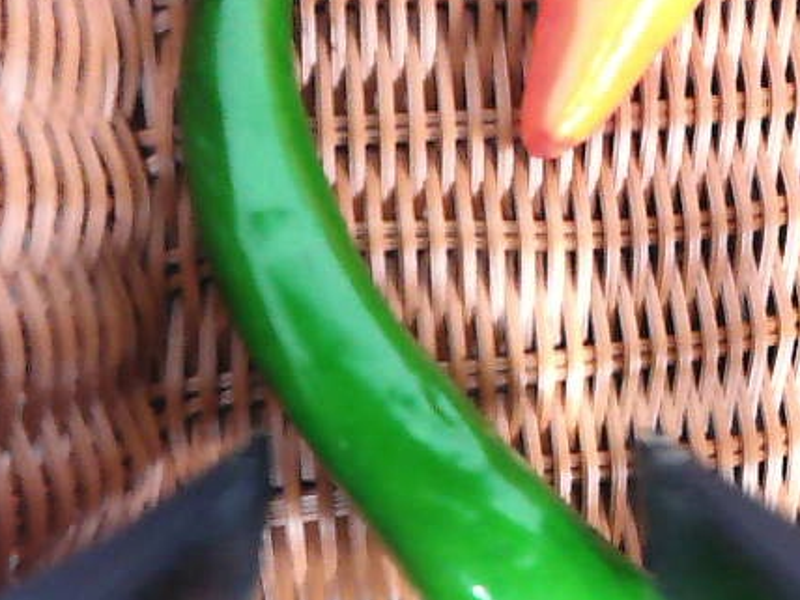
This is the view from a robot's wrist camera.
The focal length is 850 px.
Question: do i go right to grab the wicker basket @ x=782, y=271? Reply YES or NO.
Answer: YES.

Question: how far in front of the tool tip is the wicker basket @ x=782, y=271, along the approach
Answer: 1.9 inches forward.

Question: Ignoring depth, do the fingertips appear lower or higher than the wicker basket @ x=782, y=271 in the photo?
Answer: Lower.

